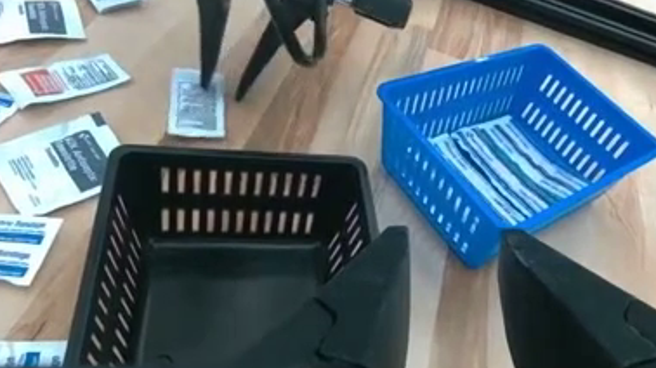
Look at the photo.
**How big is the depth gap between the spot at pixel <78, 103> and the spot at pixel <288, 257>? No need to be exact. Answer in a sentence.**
The spot at pixel <78, 103> is farther by 5 centimetres.

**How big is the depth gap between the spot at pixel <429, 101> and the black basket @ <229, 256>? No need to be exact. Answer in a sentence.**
The spot at pixel <429, 101> is farther by 5 centimetres.

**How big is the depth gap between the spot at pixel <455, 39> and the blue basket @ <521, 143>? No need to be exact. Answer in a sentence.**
The spot at pixel <455, 39> is farther by 8 centimetres.

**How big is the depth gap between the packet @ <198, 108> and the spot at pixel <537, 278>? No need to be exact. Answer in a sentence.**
The packet @ <198, 108> is farther by 28 centimetres.

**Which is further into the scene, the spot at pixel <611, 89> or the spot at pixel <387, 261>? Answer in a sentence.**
That's the spot at pixel <611, 89>.

